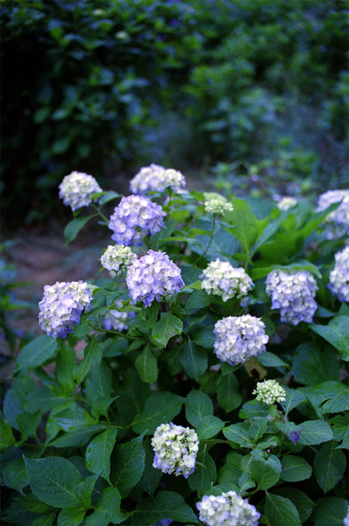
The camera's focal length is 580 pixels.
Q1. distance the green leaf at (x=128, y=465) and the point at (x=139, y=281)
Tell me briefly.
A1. ~37.7 centimetres

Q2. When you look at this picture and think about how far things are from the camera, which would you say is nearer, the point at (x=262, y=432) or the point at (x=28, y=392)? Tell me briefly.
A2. The point at (x=262, y=432) is nearer.

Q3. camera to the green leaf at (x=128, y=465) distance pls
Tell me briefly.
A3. About 115.4 centimetres from the camera.

